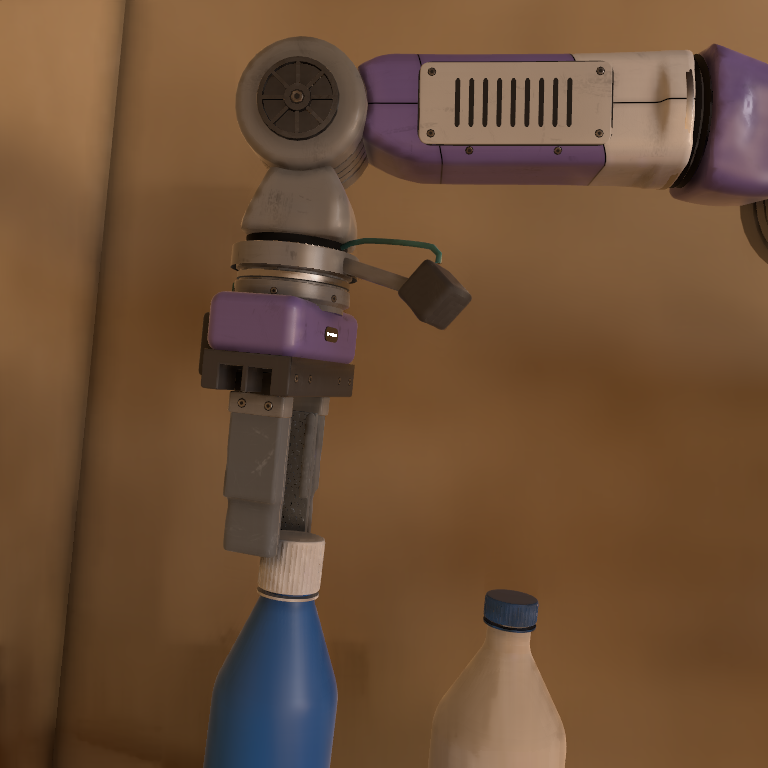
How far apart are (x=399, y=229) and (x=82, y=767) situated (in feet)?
2.228

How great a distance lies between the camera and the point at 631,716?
660 millimetres

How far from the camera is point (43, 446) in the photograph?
2.490 ft

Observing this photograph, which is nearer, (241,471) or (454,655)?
(241,471)

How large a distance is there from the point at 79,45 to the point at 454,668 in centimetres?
72.9

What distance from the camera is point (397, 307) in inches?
28.55

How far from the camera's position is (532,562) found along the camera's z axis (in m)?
0.686

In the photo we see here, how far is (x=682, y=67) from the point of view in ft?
1.192

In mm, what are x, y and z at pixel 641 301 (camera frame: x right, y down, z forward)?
(233, -75, 665)

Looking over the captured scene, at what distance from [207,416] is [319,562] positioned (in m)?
0.416

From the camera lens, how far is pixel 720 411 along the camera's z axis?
645 mm

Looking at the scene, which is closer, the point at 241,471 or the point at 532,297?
the point at 241,471

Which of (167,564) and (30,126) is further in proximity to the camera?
(167,564)

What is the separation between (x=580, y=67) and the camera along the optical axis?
14.48 inches

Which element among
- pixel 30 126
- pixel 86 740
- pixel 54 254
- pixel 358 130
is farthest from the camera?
pixel 86 740

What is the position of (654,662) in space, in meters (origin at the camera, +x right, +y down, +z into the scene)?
(0.242, 0.249, 0.656)

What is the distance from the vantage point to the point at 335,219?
37.5 centimetres

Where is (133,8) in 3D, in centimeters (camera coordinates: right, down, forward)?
(-27.7, -41.6, 81.2)

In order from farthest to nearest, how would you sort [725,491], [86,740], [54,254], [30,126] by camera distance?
[86,740] → [54,254] → [30,126] → [725,491]

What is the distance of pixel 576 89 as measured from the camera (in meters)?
0.368

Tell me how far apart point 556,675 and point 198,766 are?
39.1 cm

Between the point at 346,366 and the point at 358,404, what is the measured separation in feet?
1.003

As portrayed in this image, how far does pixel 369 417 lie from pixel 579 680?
0.313 metres
